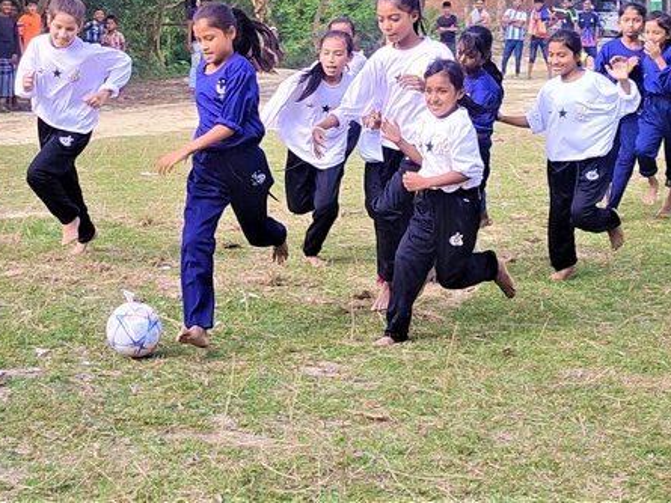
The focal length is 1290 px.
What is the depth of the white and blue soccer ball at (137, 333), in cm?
530.5
